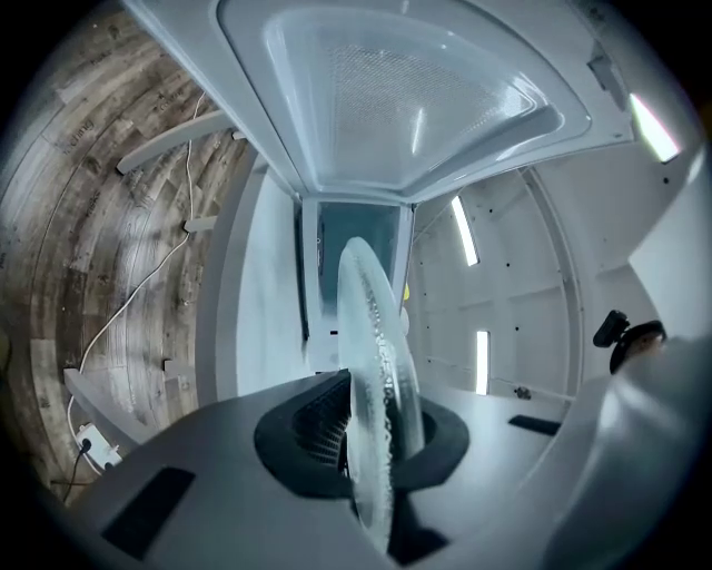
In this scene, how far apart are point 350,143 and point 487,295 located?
3.719m

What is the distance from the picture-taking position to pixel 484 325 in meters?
2.839

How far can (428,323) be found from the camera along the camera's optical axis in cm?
459.3

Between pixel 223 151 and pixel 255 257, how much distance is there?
1212mm

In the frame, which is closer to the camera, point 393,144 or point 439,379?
point 393,144

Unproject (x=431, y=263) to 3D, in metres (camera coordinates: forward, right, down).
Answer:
(4.608, 2.127, -0.630)

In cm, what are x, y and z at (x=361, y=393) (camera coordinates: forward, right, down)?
(9.4, 0.2, 6.7)

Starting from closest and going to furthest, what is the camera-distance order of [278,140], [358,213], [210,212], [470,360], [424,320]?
[278,140]
[358,213]
[210,212]
[470,360]
[424,320]

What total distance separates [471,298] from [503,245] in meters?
1.295

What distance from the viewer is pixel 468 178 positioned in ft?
0.515

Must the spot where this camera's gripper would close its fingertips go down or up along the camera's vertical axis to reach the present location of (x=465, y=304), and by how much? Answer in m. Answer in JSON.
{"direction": "down", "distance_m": 0.380}

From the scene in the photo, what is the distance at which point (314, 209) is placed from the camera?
1.008 ft

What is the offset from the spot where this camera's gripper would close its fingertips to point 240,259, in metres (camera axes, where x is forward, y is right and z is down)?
(0.040, -0.126, -0.079)

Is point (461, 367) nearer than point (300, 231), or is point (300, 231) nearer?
point (300, 231)

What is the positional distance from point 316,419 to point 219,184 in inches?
51.47

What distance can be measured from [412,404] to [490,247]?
148.58 inches

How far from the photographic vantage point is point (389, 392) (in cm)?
6.7

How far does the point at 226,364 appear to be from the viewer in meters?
0.126

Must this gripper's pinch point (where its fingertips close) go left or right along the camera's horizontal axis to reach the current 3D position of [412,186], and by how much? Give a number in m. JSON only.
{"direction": "right", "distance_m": 0.080}

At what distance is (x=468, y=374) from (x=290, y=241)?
4.233 m

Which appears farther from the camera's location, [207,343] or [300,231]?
[300,231]

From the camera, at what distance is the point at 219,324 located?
13.2cm

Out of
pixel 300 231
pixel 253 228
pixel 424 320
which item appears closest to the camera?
pixel 253 228

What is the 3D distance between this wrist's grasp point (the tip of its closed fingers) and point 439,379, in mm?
4940

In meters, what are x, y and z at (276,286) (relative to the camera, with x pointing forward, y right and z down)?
(0.252, -0.129, 0.003)

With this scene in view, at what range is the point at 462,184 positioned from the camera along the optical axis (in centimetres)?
17.7

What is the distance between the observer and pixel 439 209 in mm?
3778
